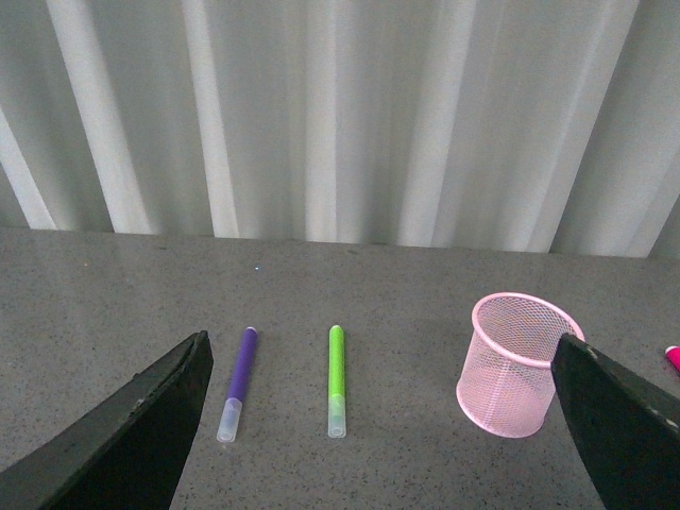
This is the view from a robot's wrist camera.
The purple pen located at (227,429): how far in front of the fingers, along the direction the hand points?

0.165 meters.

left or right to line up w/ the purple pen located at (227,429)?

Left.

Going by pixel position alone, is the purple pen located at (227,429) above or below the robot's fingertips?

Below.

